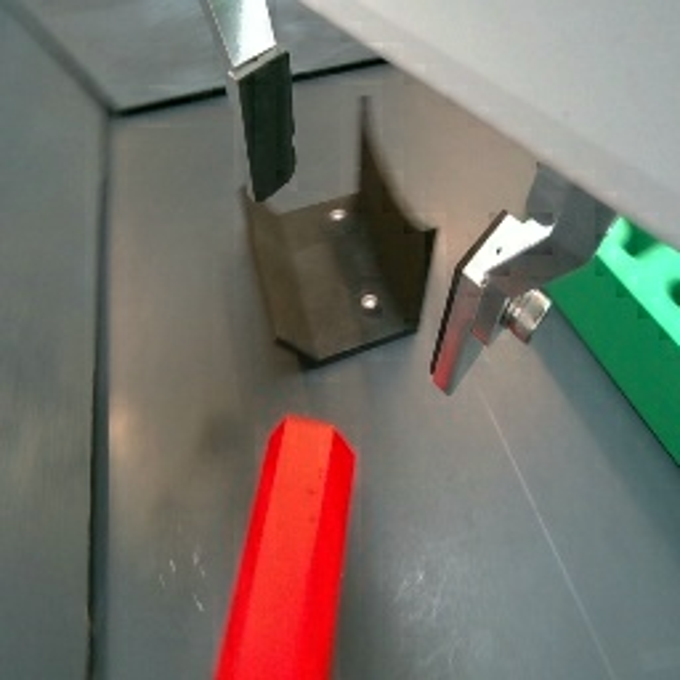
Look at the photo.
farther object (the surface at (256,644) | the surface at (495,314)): the surface at (256,644)
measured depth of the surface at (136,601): 222 mm
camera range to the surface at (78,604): 209 mm
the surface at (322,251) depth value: 333 mm
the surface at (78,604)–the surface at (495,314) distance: 225 mm
